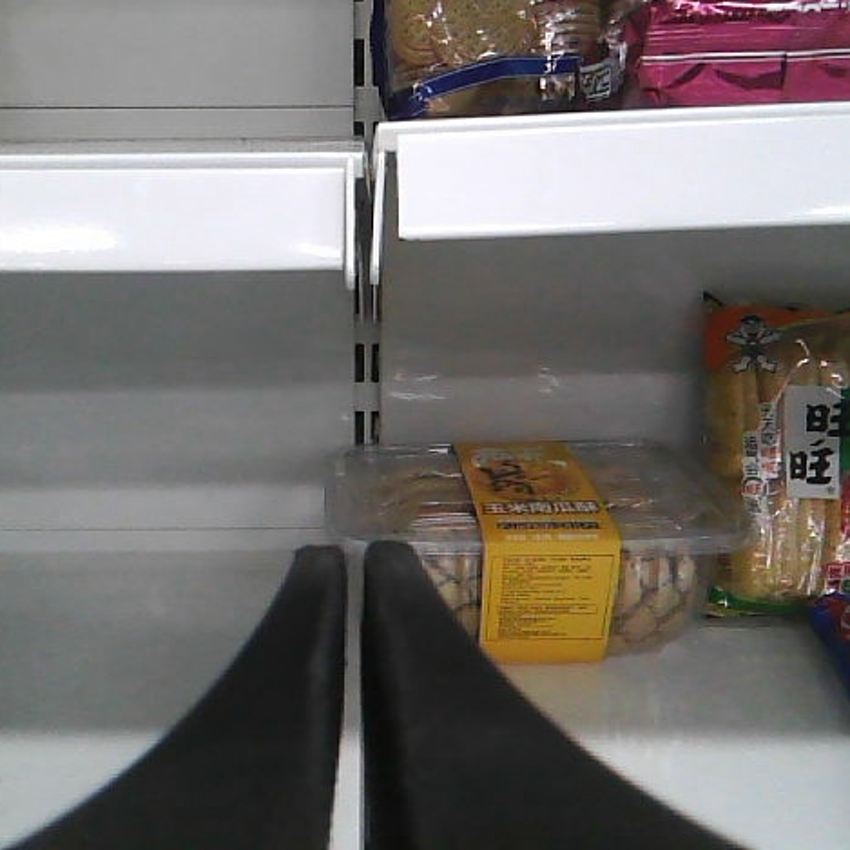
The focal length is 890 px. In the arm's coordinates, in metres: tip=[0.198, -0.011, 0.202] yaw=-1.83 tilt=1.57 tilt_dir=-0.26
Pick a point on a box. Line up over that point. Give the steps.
Box: pixel (388, 492)
Where the gripper would land: below the image
Gap right in the image ≈ 0.028 m
Gap up in the image ≈ 0.385 m
Image right, in the arm's axes = (cos(yaw), sin(yaw)) = (cos(-1.83), sin(-1.83)) = (-0.256, -0.967)
Image up, in the arm's axes = (-sin(yaw), cos(yaw)) = (0.967, -0.256)
Move = gap right · image right + gap up · image up = 0.028 · (-0.256, -0.967) + 0.385 · (0.967, -0.256) = (0.365, -0.126) m
New position = tip + move = (0.198, -0.011) + (0.365, -0.126) = (0.563, -0.137) m
Length of the move = √(0.365² + (-0.126)²) = 0.386 m
Lined up before moving (within 0.02 m)? 0.386 ≥ 0.02, so no
